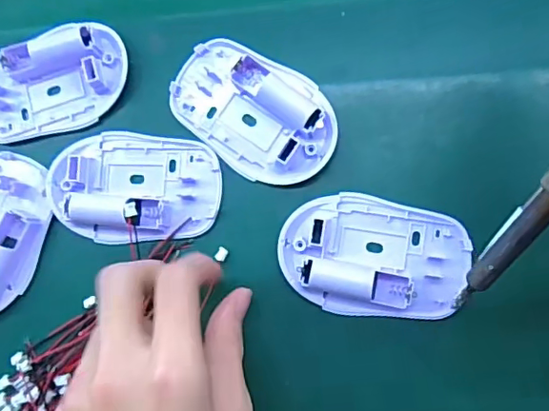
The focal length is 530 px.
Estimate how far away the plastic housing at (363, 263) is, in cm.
27.7
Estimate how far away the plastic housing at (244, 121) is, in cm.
29.2
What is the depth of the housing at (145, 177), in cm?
29.8
